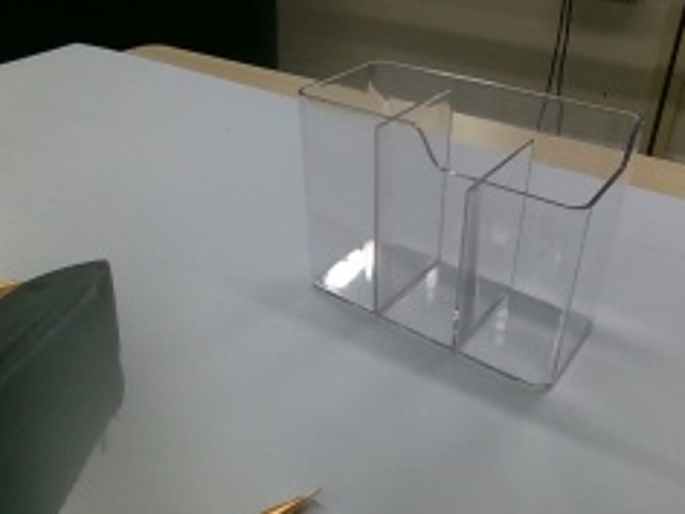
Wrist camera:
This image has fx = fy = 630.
Report the depth value at point (584, 50). Give it in cm. -> 143.3 centimetres
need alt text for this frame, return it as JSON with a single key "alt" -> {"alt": "An empty clear organizer with three compartments on a pale tabletop, with a dark green object at the left edge"}
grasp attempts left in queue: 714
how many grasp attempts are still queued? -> There are 714 grasp attempts left in the queue.
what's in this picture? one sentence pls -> A see-through three-section holder stands empty on a light grey-blue table, with a dark green curved object at the left and a pointed coppery tip at the bottom edge.
Along the viewing direction, how far away is point (53, 402)? Give it in cm. -> 7.3 centimetres
What is the depth value of point (666, 373)? Give it in cm. -> 26.2 centimetres
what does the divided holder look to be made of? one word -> Plastic
Looking at this photo, what's the depth of the organizer at (468, 225)? Give it in cm. -> 23.4 centimetres
